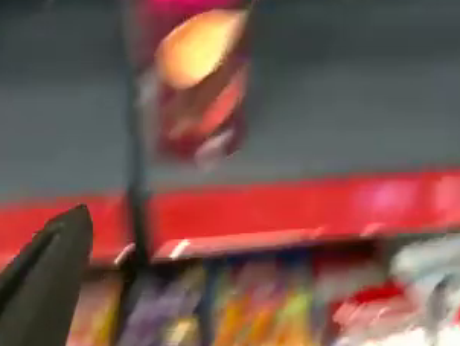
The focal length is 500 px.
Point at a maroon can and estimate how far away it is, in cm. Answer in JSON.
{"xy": [198, 72], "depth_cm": 28.4}
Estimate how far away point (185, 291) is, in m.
0.741
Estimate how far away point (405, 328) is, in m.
0.690
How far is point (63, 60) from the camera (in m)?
0.430
